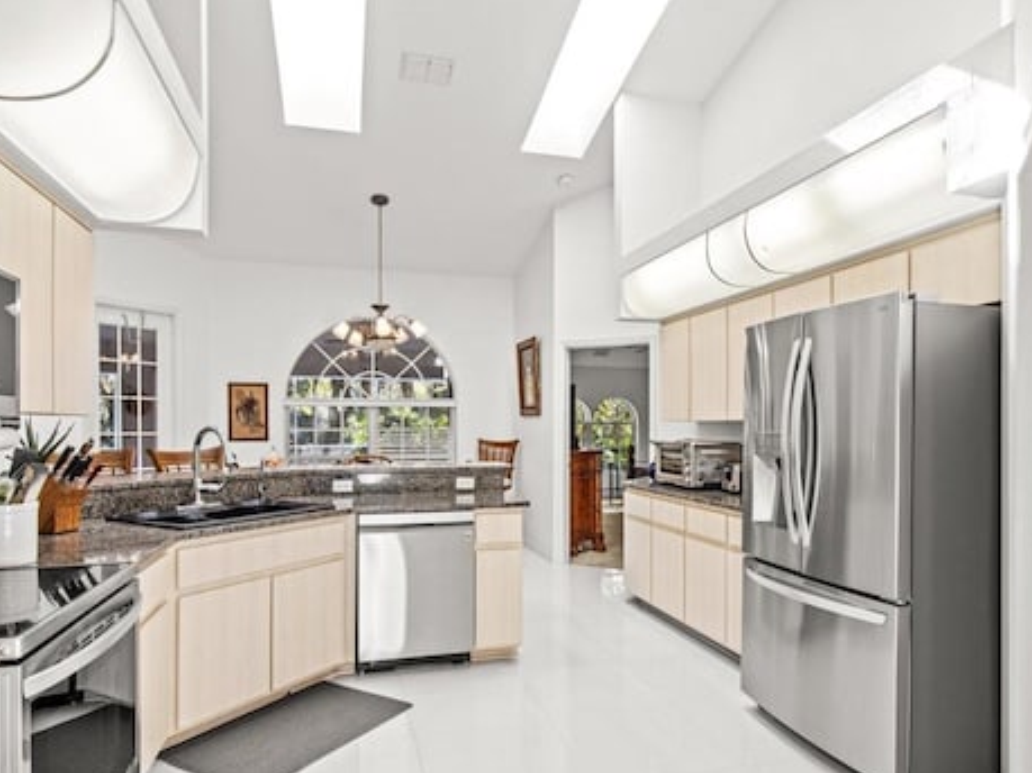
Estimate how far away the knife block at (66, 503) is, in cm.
244.5
